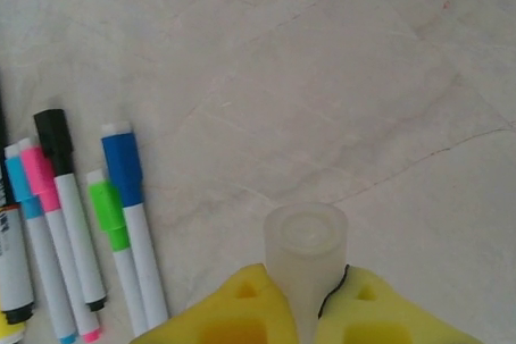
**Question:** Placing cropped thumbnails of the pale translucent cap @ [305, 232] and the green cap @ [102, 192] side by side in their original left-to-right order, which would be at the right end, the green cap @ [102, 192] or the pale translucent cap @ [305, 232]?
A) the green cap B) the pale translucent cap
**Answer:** B

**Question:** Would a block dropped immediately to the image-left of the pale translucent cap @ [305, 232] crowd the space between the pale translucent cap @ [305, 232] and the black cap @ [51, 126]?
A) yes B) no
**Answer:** A

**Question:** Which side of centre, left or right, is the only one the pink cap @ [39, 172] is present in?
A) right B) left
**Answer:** B

